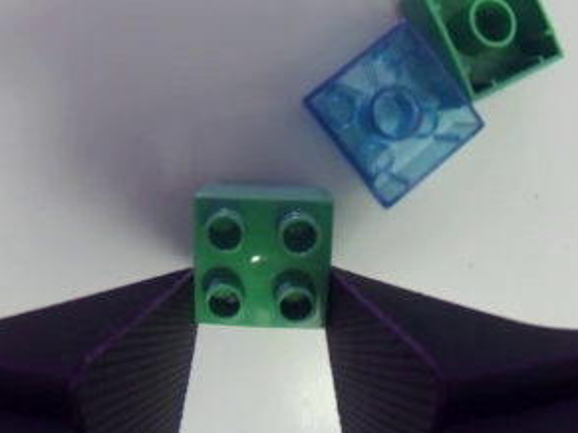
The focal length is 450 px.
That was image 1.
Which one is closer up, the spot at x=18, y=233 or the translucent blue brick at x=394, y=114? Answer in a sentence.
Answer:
Pretty sure it's the translucent blue brick at x=394, y=114.
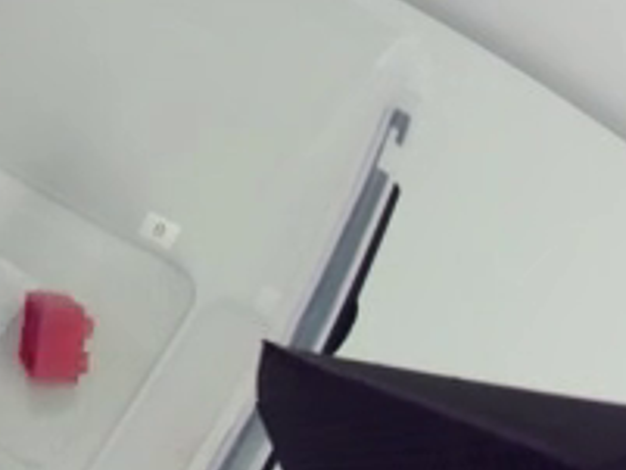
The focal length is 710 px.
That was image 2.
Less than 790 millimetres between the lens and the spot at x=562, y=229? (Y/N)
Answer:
Y
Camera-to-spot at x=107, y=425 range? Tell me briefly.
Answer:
About 297 millimetres from the camera.
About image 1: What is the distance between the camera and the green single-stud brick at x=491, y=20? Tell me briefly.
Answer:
Roughly 100 millimetres from the viewpoint.
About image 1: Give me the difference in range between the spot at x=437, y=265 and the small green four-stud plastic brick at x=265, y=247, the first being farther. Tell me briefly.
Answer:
Something like 32 millimetres.
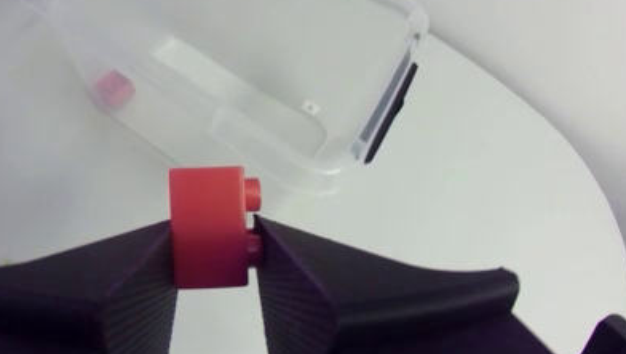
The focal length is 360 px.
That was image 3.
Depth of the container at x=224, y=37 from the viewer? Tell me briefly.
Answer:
About 368 millimetres from the camera.
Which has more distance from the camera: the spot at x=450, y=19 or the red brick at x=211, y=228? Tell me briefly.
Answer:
Farther: the spot at x=450, y=19
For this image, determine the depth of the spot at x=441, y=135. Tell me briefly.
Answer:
446 millimetres, roughly.
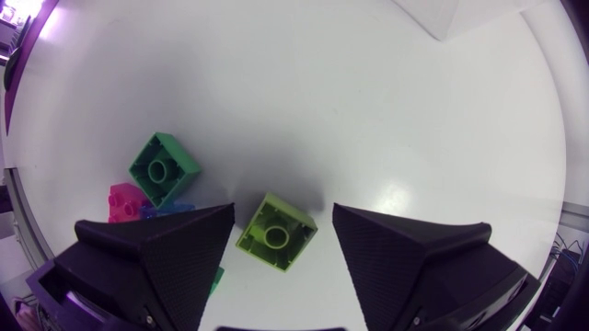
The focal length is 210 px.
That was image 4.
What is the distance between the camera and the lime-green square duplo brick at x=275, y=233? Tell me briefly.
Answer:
Looks like 108 millimetres.
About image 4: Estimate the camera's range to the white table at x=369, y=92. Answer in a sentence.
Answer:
I'd estimate 123 millimetres.
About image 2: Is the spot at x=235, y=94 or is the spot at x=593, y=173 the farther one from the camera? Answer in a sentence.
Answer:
The spot at x=593, y=173 is more distant.
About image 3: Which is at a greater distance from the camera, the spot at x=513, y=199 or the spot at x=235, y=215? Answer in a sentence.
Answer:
It would be the spot at x=513, y=199.
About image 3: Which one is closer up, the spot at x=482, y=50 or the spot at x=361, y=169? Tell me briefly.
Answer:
The spot at x=361, y=169, I think.
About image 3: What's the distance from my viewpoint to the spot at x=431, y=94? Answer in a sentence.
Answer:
I'd estimate 472 millimetres.
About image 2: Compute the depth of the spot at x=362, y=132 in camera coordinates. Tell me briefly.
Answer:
214 millimetres from the camera.
